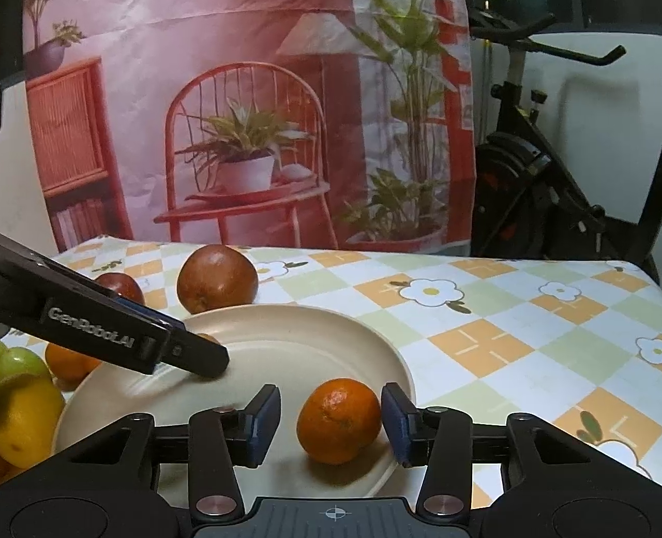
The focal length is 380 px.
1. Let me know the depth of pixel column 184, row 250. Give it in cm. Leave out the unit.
50.3
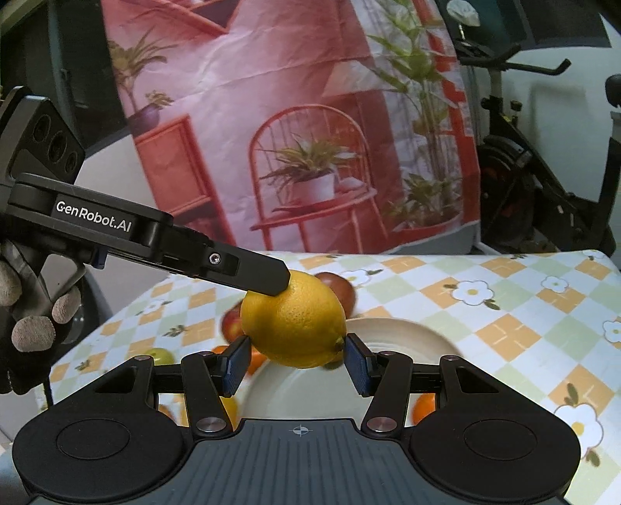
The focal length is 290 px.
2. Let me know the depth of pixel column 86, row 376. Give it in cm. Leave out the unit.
36.6
